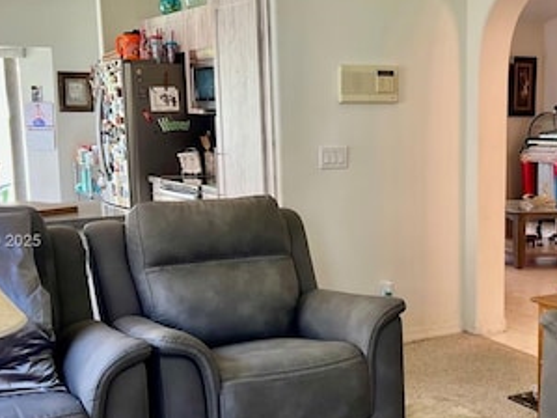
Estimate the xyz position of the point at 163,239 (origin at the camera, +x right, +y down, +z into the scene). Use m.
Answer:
(-0.43, 0.12, 3.33)

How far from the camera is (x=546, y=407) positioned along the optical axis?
9.59 feet

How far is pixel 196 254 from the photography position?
11.1ft

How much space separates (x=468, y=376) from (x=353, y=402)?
1.27 m

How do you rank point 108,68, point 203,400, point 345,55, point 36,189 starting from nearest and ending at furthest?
point 203,400, point 345,55, point 108,68, point 36,189

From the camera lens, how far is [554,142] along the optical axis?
7968 mm

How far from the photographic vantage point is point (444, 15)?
477 cm

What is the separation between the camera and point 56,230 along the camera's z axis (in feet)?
10.7

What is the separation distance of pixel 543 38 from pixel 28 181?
5894 mm

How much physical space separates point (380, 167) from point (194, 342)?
2.16 metres

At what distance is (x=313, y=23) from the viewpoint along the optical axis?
14.8ft

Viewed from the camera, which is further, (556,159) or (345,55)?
(556,159)

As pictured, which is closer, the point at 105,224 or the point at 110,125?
the point at 105,224

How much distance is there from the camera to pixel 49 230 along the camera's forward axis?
3.26 m

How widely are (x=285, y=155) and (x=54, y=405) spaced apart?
2186mm

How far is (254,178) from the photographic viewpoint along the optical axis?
475 centimetres

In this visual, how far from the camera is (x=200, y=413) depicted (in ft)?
9.35

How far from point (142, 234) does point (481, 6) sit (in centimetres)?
248

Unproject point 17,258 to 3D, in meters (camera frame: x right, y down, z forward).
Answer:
(-0.87, 0.17, 2.99)

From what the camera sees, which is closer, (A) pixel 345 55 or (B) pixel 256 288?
(B) pixel 256 288

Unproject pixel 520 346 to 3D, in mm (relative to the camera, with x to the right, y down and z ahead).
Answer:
(1360, 772, 4604)

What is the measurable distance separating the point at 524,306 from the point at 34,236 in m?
3.53

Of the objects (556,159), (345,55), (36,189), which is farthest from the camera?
(36,189)
